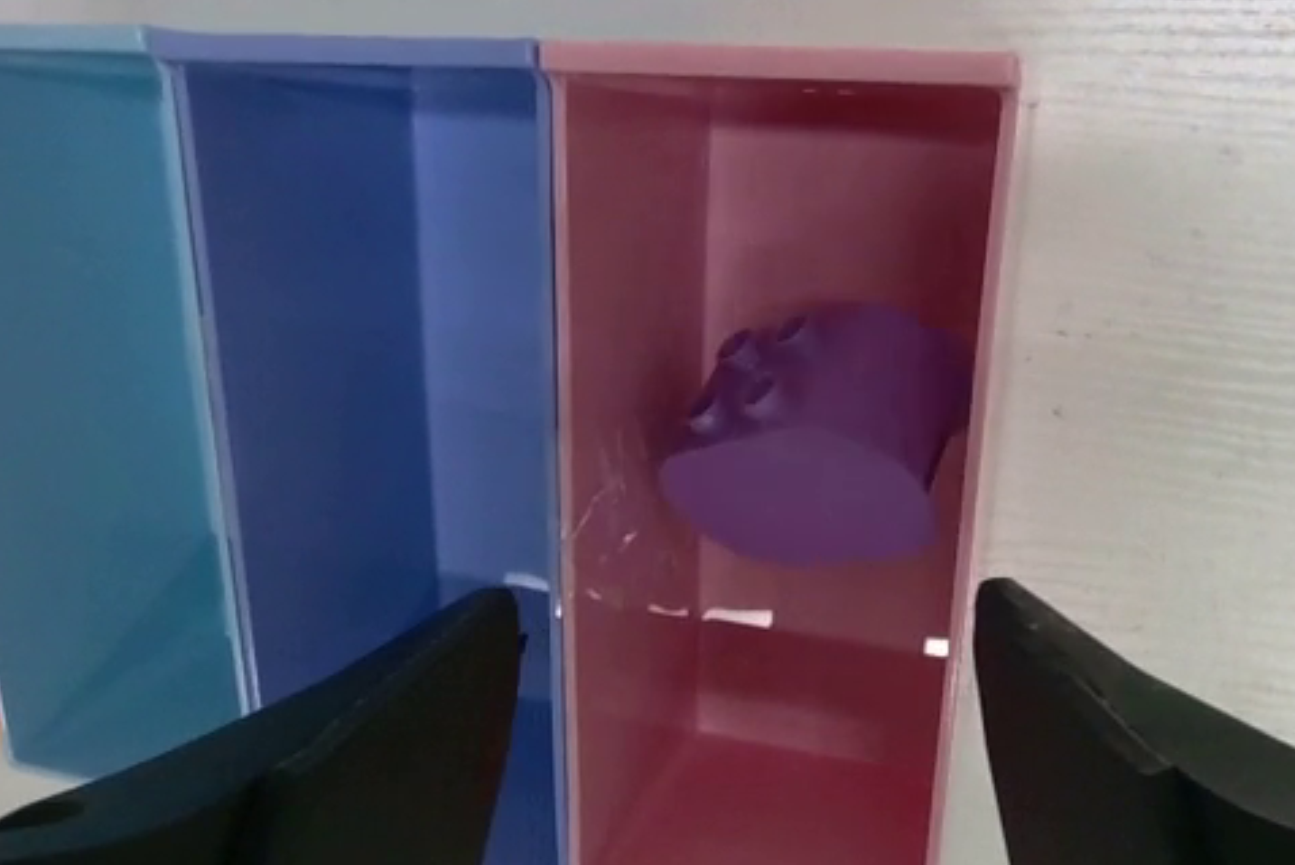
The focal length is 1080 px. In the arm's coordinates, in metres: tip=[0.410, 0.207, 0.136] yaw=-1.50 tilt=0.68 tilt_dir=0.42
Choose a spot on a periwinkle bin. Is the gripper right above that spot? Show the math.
Periwinkle bin: pixel (364, 172)
Spot straight below the gripper: (830, 503)
Error right in the image ≈ -0.114 m
Error up in the image ≈ 0.061 m
Image right, in the arm's axes = (cos(yaw), sin(yaw)) = (cos(-1.50), sin(-1.50)) = (0.071, -0.997)
Image up, in the arm's axes = (-sin(yaw), cos(yaw)) = (0.997, 0.071)
Move = error right · image right + error up · image up = -0.114 · (0.071, -0.997) + 0.061 · (0.997, 0.071) = (0.053, 0.118) m
Goal = tip + move = (0.410, 0.207) + (0.053, 0.118) = (0.463, 0.325) m
Length of the move = √(0.053² + 0.118²) = 0.129 m
Lined up (within 0.02 m)? 0.129 ≥ 0.02, so no
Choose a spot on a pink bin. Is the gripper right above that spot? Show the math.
Pink bin: pixel (762, 703)
Spot straight below the gripper: (830, 503)
Error right in the image ≈ -0.030 m
Error up in the image ≈ -0.070 m
Image right, in the arm's axes = (cos(yaw), sin(yaw)) = (cos(-1.50), sin(-1.50)) = (0.071, -0.997)
Image up, in the arm's axes = (-sin(yaw), cos(yaw)) = (0.997, 0.071)
Move = error right · image right + error up · image up = -0.030 · (0.071, -0.997) + (-0.070) · (0.997, 0.071) = (-0.072, 0.025) m
Goal = tip + move = (0.410, 0.207) + (-0.072, 0.025) = (0.338, 0.232) m
Length of the move = √((-0.072)² + 0.025²) = 0.076 m
Lined up (within 0.02 m)? 0.076 ≥ 0.02, so no
